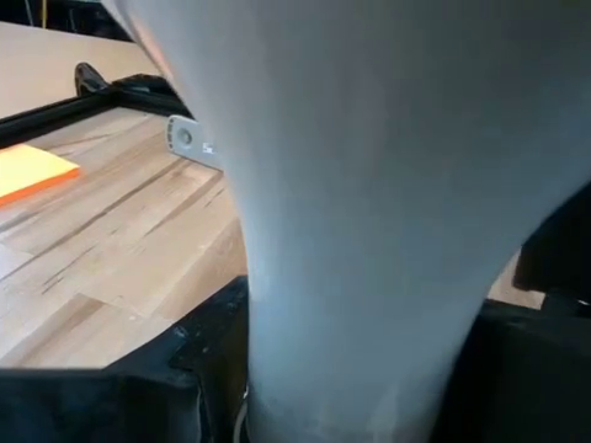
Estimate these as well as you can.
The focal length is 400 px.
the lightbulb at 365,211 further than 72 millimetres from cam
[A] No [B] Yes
A
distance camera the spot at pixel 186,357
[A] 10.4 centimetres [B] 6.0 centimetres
B
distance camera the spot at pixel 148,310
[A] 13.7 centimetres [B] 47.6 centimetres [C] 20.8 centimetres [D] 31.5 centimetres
C
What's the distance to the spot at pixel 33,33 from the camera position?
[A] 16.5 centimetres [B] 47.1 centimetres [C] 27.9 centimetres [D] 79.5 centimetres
D
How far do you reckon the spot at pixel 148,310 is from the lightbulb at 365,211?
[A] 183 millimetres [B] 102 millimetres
A
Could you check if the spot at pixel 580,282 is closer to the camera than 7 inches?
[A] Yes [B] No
A
